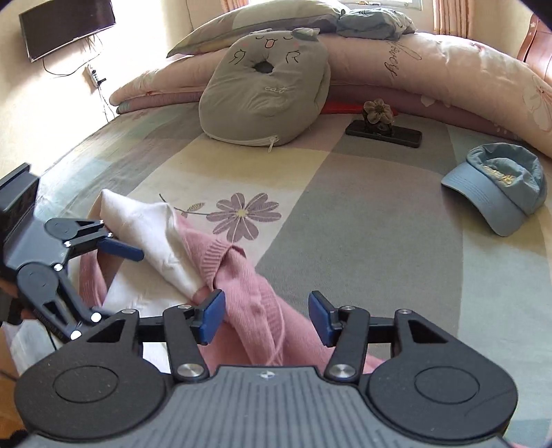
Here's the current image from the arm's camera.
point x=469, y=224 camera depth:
28 cm.
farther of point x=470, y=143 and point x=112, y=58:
Point x=112, y=58.
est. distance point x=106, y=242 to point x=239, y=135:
36 cm.
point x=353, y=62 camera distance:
48 cm.
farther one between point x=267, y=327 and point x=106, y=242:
Point x=106, y=242.
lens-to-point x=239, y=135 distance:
51 cm.
